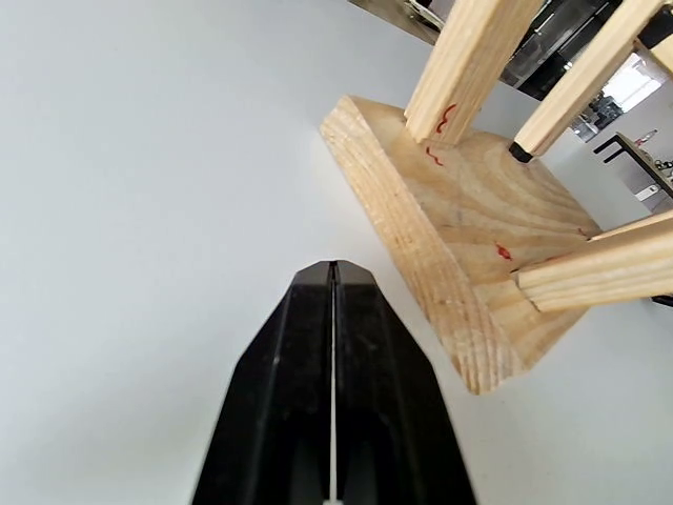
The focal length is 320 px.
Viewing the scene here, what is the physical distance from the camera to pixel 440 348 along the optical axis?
5.86 inches

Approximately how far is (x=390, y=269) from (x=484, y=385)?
6.6 centimetres

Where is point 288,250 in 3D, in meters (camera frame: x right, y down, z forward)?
(-0.019, -0.005, 0.130)

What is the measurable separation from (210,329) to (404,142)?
15.3 centimetres

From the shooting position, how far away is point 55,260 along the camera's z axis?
8.8 cm

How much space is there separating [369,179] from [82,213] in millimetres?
126

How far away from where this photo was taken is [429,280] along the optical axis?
155 mm

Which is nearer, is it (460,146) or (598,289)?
(598,289)

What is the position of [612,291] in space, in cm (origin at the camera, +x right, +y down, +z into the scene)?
(12.2, 1.3, 14.0)

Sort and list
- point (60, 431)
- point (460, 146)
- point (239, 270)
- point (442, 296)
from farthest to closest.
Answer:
point (460, 146)
point (442, 296)
point (239, 270)
point (60, 431)

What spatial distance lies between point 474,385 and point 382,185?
0.350ft

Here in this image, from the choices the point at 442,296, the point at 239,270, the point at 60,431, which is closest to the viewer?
the point at 60,431

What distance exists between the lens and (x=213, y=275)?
10.8 cm

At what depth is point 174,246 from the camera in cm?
10.7

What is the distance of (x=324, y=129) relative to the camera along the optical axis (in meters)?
0.19

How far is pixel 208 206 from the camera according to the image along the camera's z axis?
0.12 meters

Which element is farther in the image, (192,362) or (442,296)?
(442,296)

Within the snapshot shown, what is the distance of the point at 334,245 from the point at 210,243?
55mm

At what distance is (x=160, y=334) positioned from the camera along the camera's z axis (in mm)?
91

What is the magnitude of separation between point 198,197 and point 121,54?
0.09 meters

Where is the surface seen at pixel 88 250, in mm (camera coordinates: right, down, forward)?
(-72, -3, 93)

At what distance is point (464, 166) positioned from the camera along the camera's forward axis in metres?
0.22

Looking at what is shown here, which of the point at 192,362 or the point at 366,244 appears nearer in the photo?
the point at 192,362
